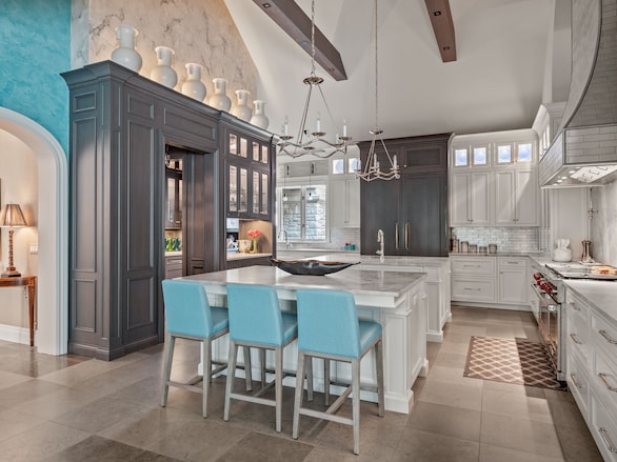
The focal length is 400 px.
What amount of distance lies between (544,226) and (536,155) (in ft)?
3.95

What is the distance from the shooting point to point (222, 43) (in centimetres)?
637

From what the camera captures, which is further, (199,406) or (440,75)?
(440,75)

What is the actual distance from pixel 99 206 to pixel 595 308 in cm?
422

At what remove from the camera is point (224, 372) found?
3525 mm

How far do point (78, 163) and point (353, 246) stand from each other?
18.4 ft

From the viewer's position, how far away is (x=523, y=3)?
5.29 metres

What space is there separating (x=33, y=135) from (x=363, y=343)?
3741mm

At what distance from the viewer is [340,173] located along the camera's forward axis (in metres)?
8.47

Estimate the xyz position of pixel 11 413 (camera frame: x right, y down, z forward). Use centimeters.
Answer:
(-209, 128, 286)

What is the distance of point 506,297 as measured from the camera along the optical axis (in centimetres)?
659

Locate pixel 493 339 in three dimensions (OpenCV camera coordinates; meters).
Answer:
(2.21, 1.29, 4.82)

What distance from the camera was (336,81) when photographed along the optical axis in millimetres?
7158

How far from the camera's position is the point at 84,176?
13.8ft

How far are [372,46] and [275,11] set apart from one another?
6.52 ft

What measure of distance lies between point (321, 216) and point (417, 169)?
234 cm

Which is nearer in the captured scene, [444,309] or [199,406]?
[199,406]

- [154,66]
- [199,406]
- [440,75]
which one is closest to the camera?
[199,406]

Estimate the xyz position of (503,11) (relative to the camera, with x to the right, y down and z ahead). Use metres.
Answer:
(2.64, -2.97, 5.40)

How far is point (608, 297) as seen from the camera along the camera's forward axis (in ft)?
8.30

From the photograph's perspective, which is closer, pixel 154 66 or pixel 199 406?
pixel 199 406

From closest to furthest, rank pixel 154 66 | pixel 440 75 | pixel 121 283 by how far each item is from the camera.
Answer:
pixel 121 283 → pixel 154 66 → pixel 440 75

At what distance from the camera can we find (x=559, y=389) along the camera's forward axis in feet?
10.8
